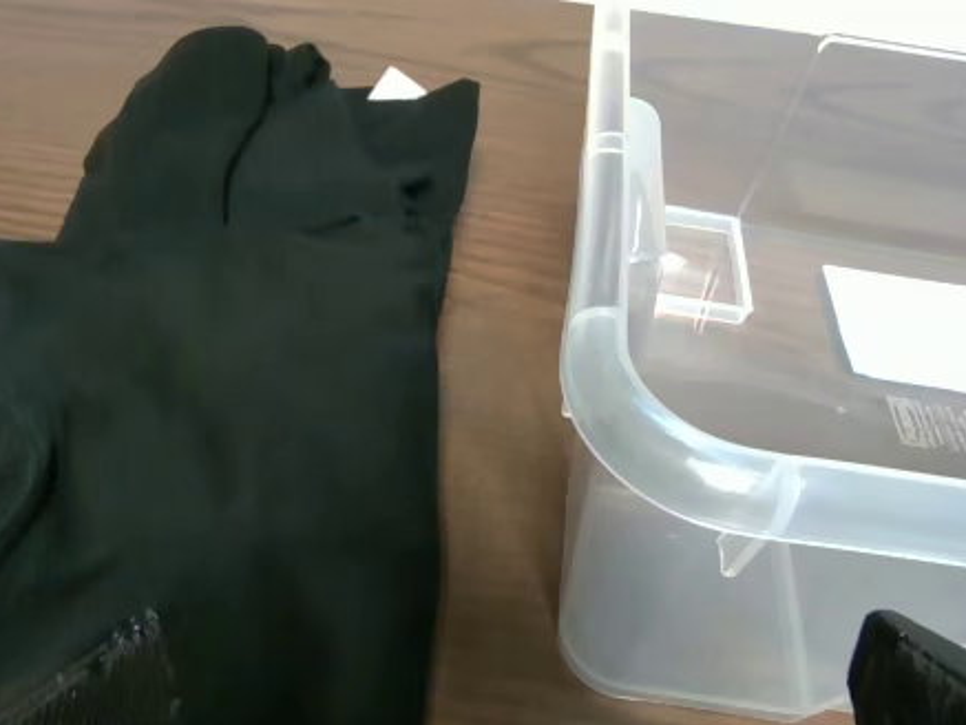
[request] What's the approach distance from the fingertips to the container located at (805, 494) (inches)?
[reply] 1.0 in in the pointing direction.
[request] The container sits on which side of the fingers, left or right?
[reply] Right, judging by the image.
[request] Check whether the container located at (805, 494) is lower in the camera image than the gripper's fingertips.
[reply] No.
